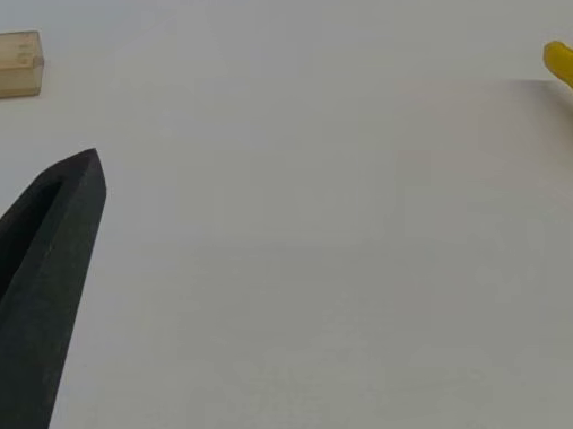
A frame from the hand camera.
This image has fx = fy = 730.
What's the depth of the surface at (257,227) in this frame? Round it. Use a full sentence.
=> From the lens, the surface at (257,227) is about 25 cm away.
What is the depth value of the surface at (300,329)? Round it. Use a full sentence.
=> From the viewpoint of this photo, the surface at (300,329) is 22 cm away.
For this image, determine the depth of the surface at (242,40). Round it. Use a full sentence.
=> The distance from the camera to the surface at (242,40) is 34 cm.
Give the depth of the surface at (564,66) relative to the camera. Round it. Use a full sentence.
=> Looking through the camera, the surface at (564,66) is about 29 cm away.
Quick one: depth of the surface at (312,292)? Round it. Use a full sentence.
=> Along the camera's viewing axis, the surface at (312,292) is 23 cm out.
